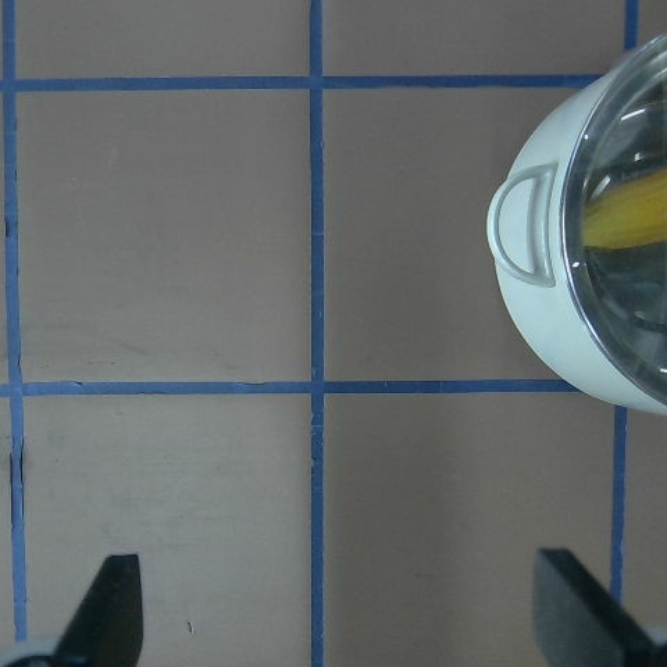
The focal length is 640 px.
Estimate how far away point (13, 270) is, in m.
0.506
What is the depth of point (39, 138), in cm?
50.0
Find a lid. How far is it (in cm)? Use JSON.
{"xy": [644, 179], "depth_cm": 42.6}
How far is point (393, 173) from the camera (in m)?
0.500
